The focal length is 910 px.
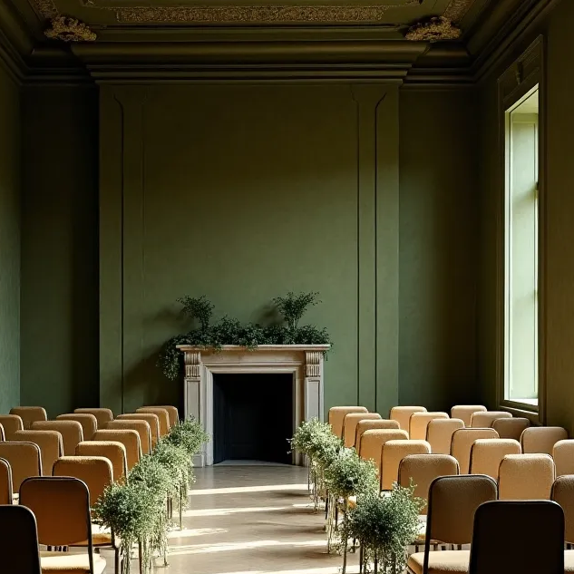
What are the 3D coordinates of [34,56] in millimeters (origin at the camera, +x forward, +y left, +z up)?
(13444, 3715, 3390)

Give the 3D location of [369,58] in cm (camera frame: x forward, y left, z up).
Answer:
(1362, -121, 335)

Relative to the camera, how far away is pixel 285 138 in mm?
13734

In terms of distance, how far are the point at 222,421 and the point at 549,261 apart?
5.71 meters

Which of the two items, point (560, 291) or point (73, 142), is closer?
point (560, 291)

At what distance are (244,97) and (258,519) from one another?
705cm

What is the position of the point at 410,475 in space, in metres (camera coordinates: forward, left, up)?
(6.01, -0.81, -1.24)

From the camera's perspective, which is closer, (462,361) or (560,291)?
(560,291)

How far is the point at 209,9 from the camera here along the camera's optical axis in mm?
12357

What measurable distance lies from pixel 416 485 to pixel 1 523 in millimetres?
2849

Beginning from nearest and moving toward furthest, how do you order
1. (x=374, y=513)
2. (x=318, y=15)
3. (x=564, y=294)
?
(x=374, y=513), (x=564, y=294), (x=318, y=15)

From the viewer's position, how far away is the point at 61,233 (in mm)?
13684

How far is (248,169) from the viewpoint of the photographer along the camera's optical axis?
1368 cm

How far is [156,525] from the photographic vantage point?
17.8ft

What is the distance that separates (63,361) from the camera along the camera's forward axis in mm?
13563

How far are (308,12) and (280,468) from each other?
6329 millimetres

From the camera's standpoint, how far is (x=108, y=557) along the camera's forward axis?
696 centimetres

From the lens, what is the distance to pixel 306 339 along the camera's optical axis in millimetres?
13199

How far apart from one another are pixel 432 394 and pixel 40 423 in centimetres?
696

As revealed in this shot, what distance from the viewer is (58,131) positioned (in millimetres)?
13766

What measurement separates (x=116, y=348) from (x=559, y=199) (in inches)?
262

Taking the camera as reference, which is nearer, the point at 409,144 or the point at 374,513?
the point at 374,513

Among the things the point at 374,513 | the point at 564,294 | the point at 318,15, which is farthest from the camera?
the point at 318,15
